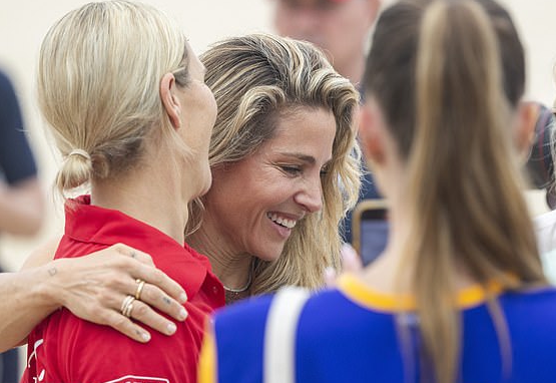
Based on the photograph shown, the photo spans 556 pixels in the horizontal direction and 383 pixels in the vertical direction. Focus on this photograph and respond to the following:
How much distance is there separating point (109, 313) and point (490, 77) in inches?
56.0

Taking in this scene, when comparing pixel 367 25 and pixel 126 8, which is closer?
pixel 126 8

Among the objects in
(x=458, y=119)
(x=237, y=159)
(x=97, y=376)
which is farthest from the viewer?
(x=237, y=159)

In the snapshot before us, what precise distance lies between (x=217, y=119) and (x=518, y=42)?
2.47 metres

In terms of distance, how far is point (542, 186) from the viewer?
5616 mm

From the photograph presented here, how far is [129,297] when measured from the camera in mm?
4090

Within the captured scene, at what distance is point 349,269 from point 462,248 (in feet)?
1.04

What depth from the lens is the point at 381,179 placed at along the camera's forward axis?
307cm

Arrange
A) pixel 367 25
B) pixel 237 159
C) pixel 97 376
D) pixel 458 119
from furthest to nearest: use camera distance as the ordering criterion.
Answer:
pixel 367 25 → pixel 237 159 → pixel 97 376 → pixel 458 119

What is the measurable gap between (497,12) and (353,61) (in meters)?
7.61

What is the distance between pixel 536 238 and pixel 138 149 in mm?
1550

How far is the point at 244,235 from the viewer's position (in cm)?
535

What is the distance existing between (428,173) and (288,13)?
324 inches

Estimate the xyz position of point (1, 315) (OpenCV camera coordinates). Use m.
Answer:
(-0.57, 0.25, 4.52)

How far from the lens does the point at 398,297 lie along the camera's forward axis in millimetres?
2812

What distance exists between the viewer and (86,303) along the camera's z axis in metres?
4.11

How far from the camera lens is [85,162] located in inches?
168

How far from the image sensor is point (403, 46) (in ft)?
9.45

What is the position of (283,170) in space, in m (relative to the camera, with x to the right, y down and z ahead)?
(0.01, -0.05, 5.32)

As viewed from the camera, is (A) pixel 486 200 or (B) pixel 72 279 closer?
(A) pixel 486 200

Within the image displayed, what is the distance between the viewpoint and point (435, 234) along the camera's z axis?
282 cm

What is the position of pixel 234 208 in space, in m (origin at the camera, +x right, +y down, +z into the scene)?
(-0.10, 0.04, 5.35)

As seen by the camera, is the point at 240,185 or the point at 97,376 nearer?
the point at 97,376
